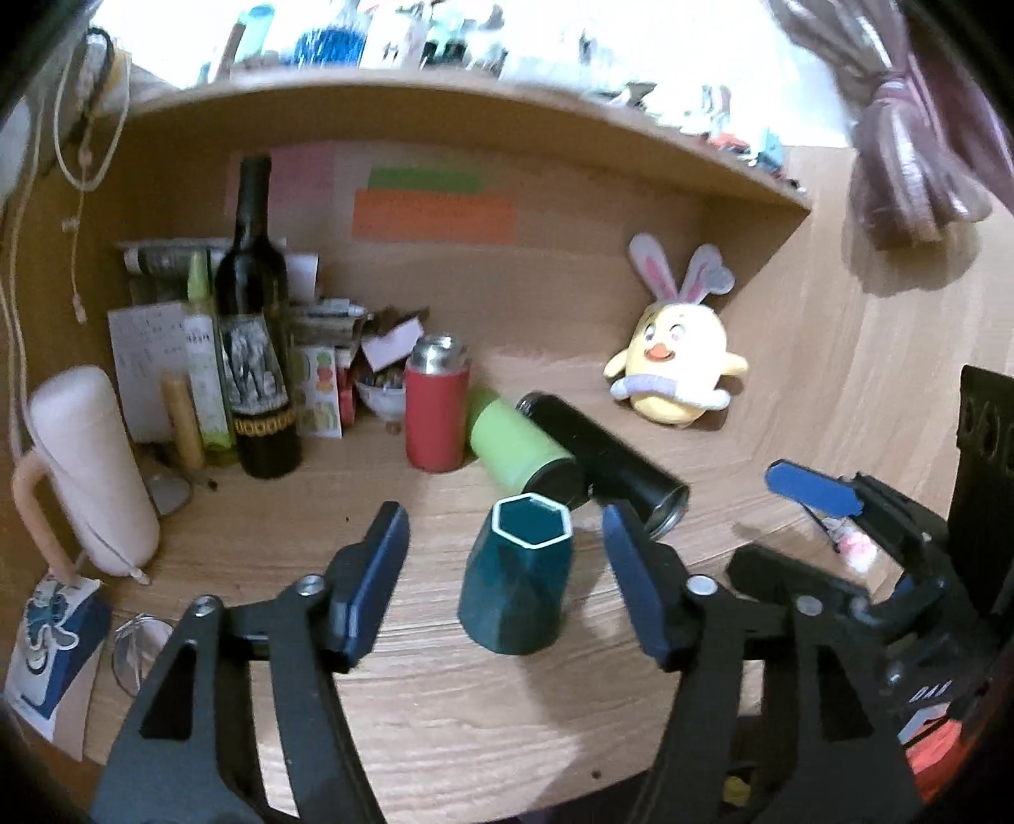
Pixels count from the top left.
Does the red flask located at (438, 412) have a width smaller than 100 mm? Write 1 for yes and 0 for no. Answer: 1
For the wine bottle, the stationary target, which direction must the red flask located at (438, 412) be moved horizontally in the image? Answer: left
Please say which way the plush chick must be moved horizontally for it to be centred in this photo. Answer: left
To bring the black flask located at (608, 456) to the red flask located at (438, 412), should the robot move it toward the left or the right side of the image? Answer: left
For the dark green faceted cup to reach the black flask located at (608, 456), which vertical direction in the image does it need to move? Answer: up
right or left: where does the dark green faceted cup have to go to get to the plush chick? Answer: right
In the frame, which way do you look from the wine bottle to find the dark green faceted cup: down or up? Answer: down
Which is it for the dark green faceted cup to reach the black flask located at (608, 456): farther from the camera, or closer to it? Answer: farther
